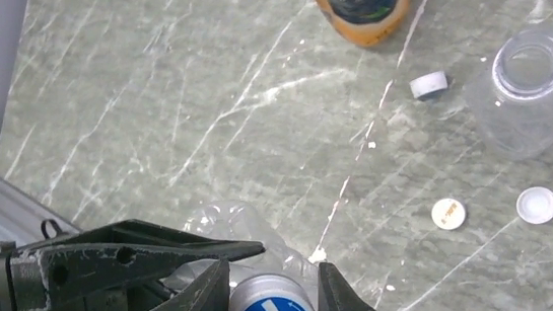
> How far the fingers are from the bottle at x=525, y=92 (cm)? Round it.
15 centimetres
